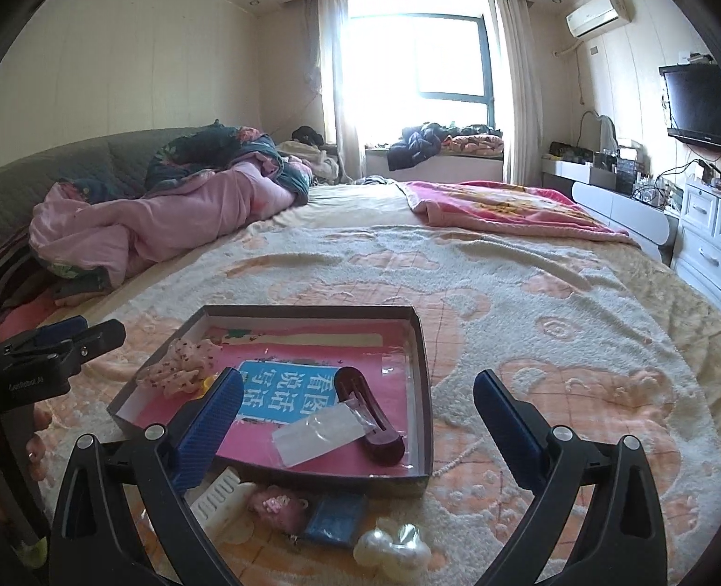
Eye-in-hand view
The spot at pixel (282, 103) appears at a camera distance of 241.9 centimetres.
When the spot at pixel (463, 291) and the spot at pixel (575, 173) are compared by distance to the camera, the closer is the spot at pixel (463, 291).
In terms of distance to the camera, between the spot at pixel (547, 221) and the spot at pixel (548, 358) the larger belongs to the spot at pixel (547, 221).
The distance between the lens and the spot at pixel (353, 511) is 14.2 centimetres.
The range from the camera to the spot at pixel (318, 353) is 33.1 centimetres.
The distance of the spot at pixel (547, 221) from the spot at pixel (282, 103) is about 278.5 centimetres.
